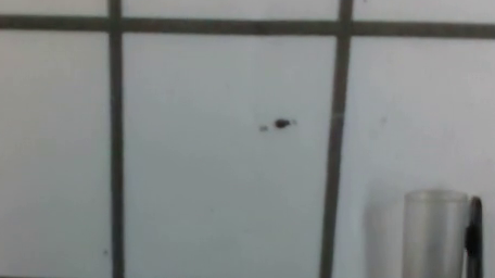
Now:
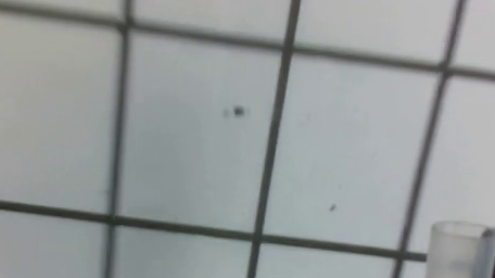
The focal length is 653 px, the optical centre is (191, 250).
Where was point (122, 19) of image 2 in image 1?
[108, 16]
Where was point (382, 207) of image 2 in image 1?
hidden
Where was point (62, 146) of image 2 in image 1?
[49, 194]
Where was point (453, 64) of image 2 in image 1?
out of view
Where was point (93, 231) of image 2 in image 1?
out of view
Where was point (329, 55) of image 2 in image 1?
[404, 31]
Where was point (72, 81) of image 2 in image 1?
[52, 107]
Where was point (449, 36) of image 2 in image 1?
out of view
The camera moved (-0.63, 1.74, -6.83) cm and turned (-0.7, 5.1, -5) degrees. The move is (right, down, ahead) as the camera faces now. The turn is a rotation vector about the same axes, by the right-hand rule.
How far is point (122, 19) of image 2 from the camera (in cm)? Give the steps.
Same point in image 1: (108, 16)
Lens distortion: small
Corrected for the turn = (108, 16) rotated by (0.7, -5.1, 5) degrees = (69, -5)
Parallax in x = 69 − 122 = -53 px
Pixels from centre = 69 − 191 = -122 px
Depth = (focal length × move right − pixels from centre × move ahead) ÷ parallax = (653 × (-0.63) − (-122) × (-6.83)) ÷ (-53) = (-411.39 − 833.26) ÷ (-53) = -1244.65 ÷ (-53) = 23.5 cm
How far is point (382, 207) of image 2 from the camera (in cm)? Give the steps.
Same point in image 1: hidden, so can't triangulate
Estimated depth ≈ 25.9 cm
